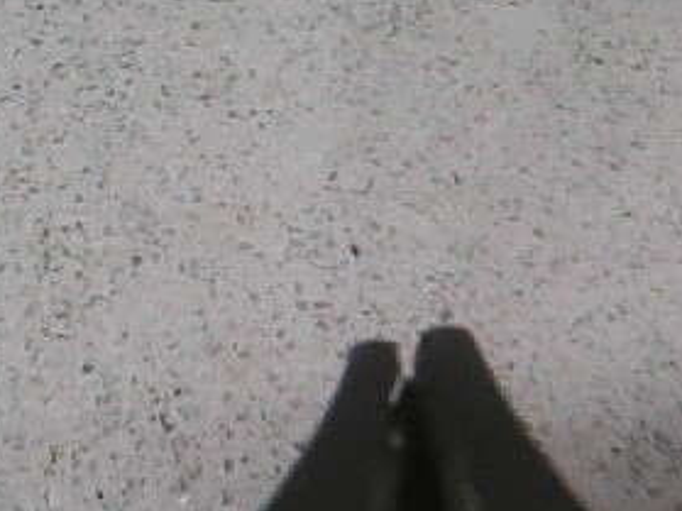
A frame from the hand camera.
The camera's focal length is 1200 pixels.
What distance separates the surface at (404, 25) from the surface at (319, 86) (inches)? 1.2 in.
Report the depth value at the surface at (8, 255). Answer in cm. 29.0 cm.
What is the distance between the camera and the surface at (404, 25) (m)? 0.326 m.
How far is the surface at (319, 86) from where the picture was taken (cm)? 31.6 cm.
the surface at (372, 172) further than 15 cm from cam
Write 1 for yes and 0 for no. 1
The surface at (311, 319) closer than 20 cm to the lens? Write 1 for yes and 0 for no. 0
